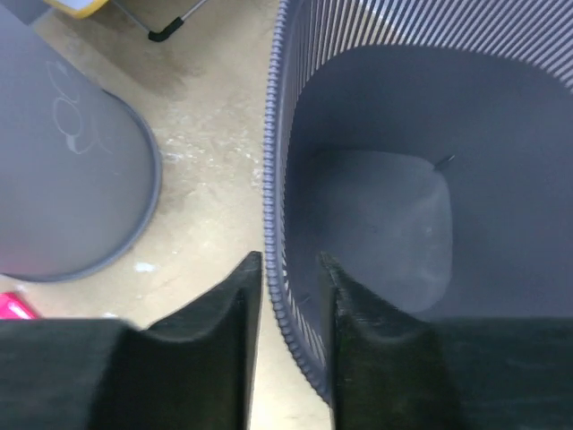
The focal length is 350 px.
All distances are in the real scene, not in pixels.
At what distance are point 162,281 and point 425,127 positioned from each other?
0.344 meters

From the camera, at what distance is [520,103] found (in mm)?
287

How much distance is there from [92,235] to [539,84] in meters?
0.416

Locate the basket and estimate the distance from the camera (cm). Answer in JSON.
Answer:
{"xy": [385, 197], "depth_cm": 44.2}

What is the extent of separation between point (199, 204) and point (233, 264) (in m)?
0.084

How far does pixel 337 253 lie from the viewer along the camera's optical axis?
429 millimetres

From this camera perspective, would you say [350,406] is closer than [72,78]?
Yes

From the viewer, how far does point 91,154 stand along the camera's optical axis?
0.975 ft

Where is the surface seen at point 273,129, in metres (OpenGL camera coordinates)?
(-0.007, 0.034, -0.134)

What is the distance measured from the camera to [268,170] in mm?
132

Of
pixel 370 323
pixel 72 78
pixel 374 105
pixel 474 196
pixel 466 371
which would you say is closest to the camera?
pixel 466 371

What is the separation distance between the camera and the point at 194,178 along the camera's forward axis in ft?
1.424

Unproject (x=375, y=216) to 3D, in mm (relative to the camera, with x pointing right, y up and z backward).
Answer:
(103, 4, -438)

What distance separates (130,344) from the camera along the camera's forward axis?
3.5cm

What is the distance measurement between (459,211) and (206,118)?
33.2 cm

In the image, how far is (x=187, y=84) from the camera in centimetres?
45.2

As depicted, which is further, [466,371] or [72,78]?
[72,78]

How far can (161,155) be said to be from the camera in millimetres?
436
